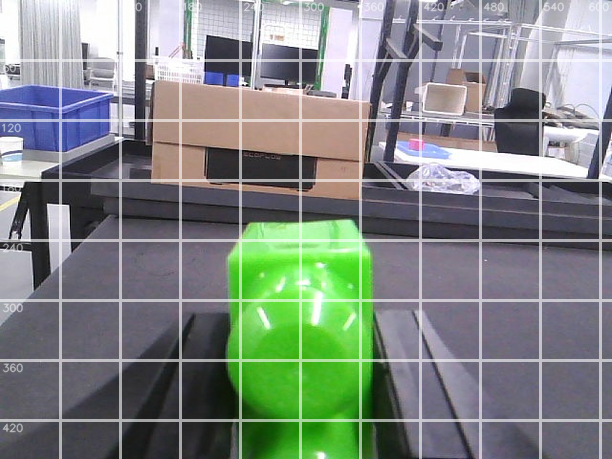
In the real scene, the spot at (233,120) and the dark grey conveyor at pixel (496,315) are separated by 607 millimeters, point to point.
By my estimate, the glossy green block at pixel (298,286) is 88 millimeters from the camera.
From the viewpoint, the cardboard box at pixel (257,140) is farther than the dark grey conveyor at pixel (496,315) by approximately 237 millimeters.
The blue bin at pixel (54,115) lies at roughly 1441 millimeters from the camera.
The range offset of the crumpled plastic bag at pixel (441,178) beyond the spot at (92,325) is 1130 millimeters.
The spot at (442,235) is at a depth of 1062 millimeters.
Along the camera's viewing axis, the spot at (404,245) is 1008 millimeters out.
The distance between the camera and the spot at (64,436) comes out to 67 millimeters.
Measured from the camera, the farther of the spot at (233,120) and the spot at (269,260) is the spot at (233,120).
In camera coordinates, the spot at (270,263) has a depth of 94 millimeters.
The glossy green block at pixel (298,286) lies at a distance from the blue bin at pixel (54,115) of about 1564 millimeters.
